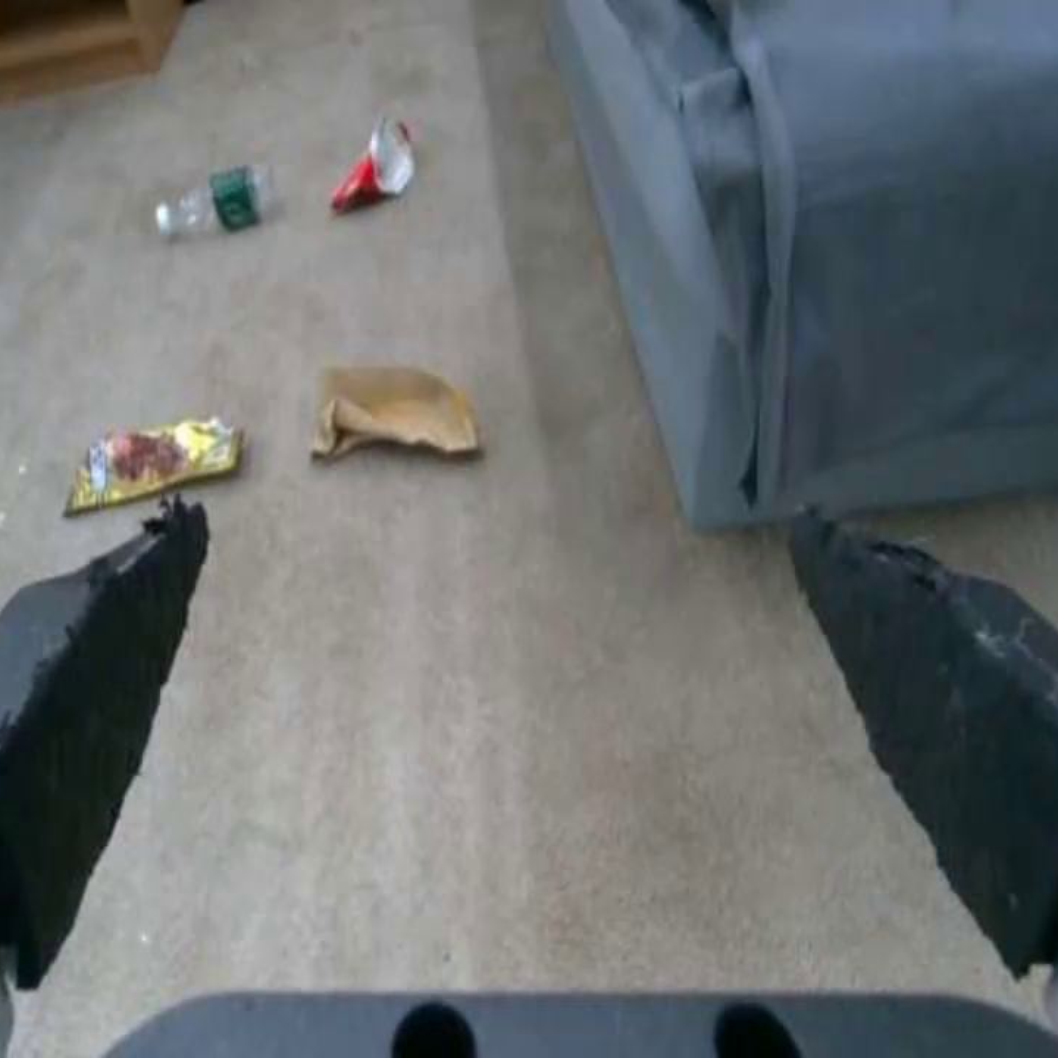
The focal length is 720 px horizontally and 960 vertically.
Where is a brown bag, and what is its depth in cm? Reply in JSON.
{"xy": [394, 413], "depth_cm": 73.9}
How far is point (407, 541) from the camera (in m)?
0.693
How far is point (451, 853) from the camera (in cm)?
52.5
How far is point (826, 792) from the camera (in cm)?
51.1
